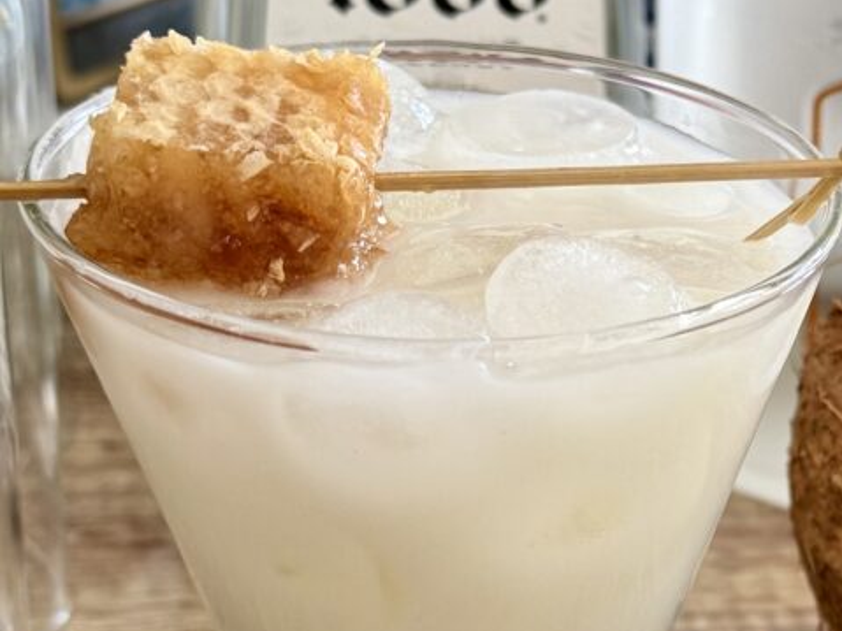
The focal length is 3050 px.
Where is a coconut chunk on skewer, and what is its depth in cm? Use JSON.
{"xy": [232, 166], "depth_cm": 37.3}
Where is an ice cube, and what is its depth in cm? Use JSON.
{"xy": [577, 289], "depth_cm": 37.8}
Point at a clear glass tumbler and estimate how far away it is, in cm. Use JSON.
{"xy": [443, 596], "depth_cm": 39.0}
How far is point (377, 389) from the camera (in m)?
0.363
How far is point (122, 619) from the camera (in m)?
0.525
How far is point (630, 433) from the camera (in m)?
0.379
